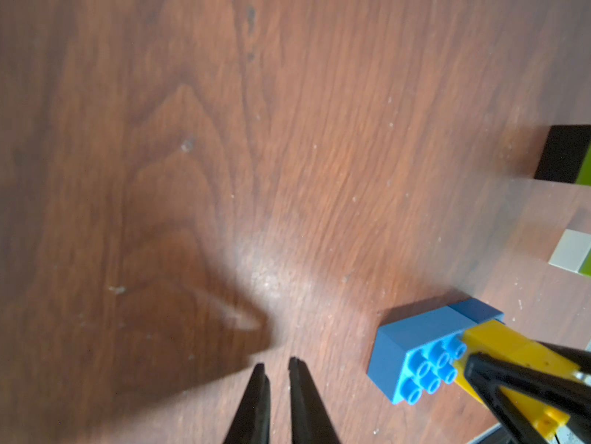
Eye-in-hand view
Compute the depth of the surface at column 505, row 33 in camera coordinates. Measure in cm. 11.6 cm
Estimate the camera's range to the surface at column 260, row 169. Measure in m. 0.078 m
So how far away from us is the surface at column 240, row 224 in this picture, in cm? 8.0 cm
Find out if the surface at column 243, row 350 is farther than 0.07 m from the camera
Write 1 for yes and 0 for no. 1
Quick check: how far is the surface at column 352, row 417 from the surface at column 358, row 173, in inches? 5.6 in
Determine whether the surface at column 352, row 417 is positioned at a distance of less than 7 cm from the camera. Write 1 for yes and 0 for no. 0
